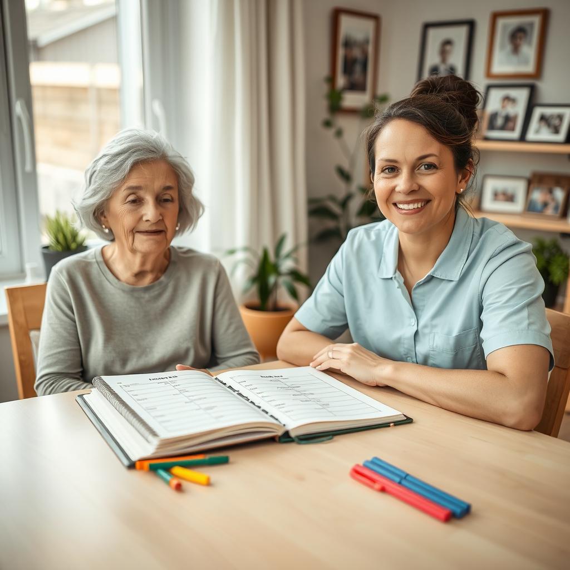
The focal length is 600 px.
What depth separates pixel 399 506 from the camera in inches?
33.2

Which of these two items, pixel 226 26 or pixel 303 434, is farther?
pixel 226 26

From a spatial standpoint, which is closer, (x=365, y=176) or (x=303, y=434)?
(x=303, y=434)

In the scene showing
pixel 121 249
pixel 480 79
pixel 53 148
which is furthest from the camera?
pixel 480 79

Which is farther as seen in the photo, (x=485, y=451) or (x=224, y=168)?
(x=224, y=168)

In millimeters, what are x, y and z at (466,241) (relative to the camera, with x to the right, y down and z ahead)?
(427, -103, 1406)

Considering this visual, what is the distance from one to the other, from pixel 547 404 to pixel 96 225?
1.22m

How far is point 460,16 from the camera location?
139 inches

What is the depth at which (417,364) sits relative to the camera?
1268 mm

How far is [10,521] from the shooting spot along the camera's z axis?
2.60ft

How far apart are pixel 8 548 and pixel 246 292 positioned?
7.71 feet

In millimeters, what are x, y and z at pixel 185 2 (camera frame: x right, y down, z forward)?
(-482, -1362, 2877)

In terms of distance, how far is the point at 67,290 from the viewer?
59.8 inches

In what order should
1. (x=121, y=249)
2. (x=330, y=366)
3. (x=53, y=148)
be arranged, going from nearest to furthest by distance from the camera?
1. (x=330, y=366)
2. (x=121, y=249)
3. (x=53, y=148)

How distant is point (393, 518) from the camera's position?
81 cm

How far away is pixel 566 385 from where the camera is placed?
4.26 feet

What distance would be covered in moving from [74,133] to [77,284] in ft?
5.19

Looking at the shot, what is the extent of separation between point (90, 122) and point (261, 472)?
8.03ft

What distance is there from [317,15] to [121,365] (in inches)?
102

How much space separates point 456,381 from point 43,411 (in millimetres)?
806

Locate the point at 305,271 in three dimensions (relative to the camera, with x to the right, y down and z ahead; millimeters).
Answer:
(116, -73, 3314)

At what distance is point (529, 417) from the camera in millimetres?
1116

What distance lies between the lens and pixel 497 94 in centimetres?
338
